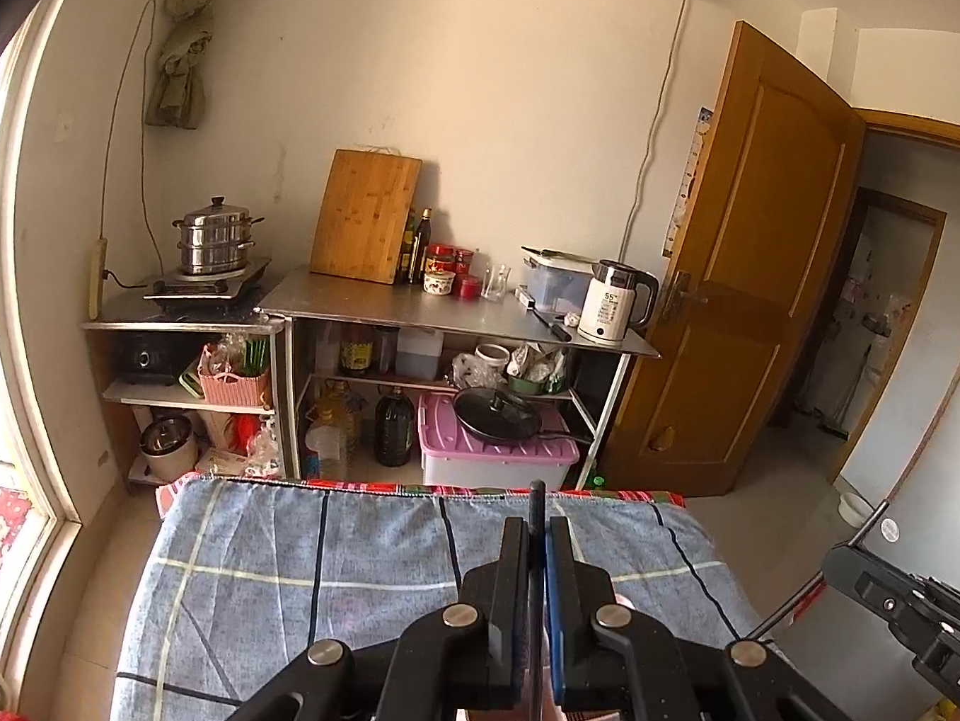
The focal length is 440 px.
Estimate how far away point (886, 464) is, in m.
2.098
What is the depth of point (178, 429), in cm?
112.7
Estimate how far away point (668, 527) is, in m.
0.646
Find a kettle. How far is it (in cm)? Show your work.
Pixel: (605, 319)
Opposite edges: (610, 341), (628, 266)
Span in pixels = √((628 − 610)² + (341 − 266)²) = 77 px
Actual span ≈ 23.5 cm
Distance from the camera = focal length × actual span ÷ span in pixels = 440 × 23.5 ÷ 77 = 134.3 cm
